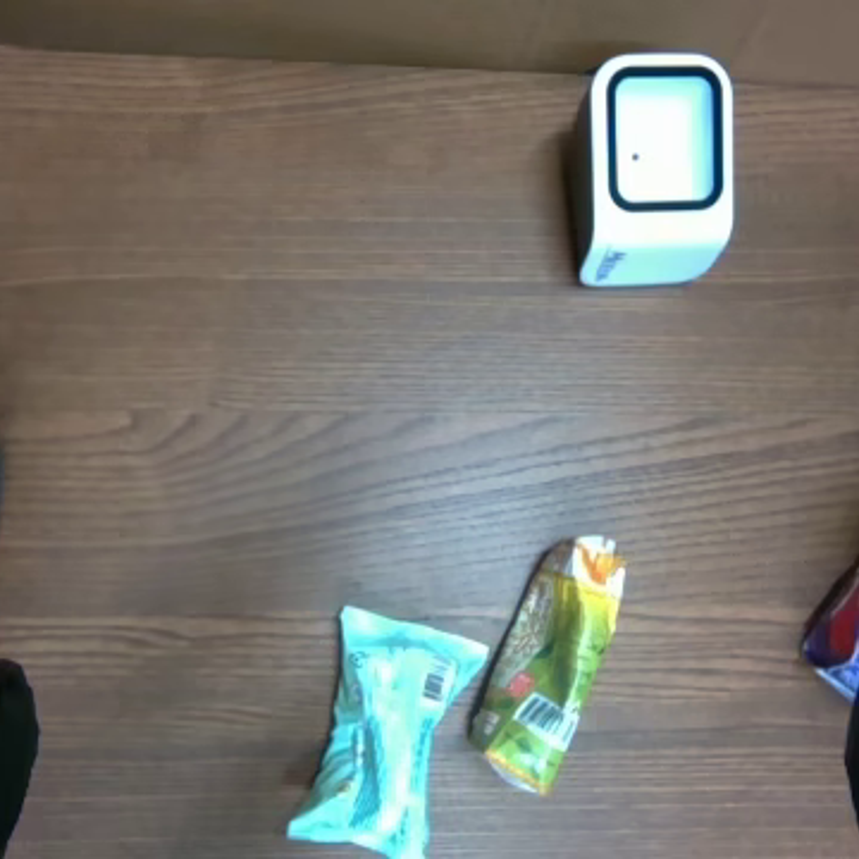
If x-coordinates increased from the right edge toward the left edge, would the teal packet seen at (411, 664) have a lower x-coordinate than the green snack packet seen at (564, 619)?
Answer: no
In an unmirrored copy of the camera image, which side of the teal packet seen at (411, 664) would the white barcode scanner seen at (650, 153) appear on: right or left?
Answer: right
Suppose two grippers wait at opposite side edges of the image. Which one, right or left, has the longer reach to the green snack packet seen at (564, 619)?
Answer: left
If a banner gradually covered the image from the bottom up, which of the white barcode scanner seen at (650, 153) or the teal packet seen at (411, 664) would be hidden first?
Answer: the teal packet
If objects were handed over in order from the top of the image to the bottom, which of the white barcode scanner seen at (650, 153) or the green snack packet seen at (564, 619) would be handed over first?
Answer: the white barcode scanner
